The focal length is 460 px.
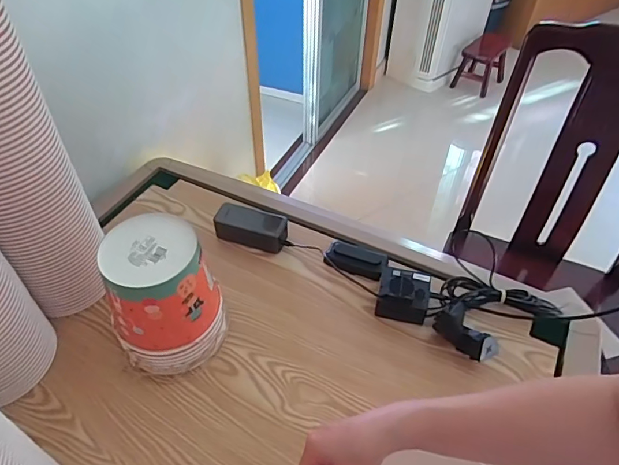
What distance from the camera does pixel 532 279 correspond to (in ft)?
4.375

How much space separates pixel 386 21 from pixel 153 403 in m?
2.508

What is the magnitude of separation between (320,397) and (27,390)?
426 millimetres

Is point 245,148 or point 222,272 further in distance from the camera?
point 245,148

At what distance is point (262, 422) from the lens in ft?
2.056

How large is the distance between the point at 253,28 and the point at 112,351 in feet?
4.284

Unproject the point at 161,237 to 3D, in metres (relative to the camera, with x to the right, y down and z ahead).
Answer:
(-0.200, 0.007, 0.610)

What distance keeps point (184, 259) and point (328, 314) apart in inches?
10.91

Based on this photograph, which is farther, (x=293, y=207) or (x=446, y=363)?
(x=293, y=207)

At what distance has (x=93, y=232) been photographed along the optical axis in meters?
0.706

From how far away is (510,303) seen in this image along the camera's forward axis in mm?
762

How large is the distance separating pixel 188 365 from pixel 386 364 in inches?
11.58

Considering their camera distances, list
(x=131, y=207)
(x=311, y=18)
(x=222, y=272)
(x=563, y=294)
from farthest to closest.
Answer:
1. (x=311, y=18)
2. (x=563, y=294)
3. (x=131, y=207)
4. (x=222, y=272)

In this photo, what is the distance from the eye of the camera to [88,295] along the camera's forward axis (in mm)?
732

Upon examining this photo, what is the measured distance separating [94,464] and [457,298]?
1.890 ft

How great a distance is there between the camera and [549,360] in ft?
2.338

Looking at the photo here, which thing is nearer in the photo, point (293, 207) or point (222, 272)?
point (222, 272)

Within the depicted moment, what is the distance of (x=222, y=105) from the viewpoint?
1.638 m

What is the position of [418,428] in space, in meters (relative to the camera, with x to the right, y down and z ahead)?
(0.100, 0.180, 0.436)

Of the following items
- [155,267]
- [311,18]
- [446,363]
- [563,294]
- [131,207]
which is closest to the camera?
[155,267]

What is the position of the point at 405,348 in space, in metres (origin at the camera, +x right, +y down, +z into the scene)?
(0.144, 0.176, 0.716)

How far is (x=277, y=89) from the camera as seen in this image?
2612 millimetres

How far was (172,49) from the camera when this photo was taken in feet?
5.112
